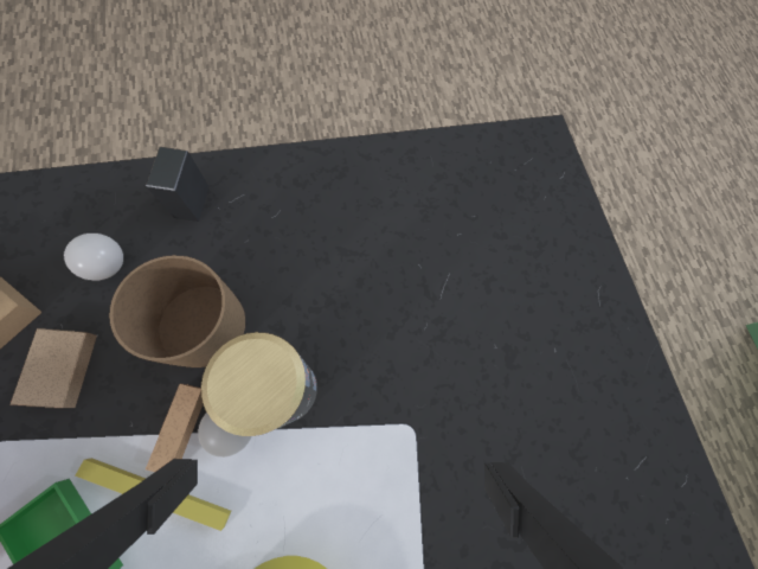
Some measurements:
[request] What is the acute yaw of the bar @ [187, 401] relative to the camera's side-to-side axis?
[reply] About 76°.
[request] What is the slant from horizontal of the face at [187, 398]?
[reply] About 0°.
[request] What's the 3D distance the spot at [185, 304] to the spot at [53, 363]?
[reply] About 102mm.
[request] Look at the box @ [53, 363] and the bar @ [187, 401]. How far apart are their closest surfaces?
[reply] About 77mm.
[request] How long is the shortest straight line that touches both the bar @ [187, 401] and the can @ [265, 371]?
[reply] About 38mm.
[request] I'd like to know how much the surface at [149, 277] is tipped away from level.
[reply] About 90°.
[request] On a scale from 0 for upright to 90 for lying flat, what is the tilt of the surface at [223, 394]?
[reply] About 90°.
